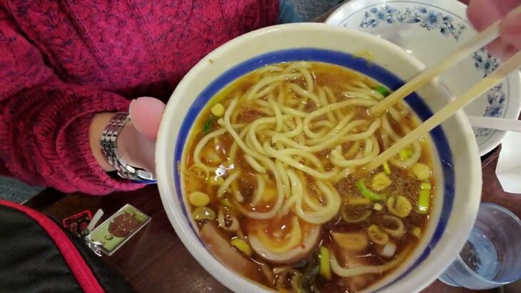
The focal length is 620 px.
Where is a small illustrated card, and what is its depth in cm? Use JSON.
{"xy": [119, 229], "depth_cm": 49.7}
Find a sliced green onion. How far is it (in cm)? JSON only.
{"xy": [325, 263], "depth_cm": 38.5}
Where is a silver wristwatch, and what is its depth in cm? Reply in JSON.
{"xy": [114, 154], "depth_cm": 51.0}
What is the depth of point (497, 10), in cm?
40.7
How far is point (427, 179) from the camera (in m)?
0.40
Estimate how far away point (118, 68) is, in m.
0.52
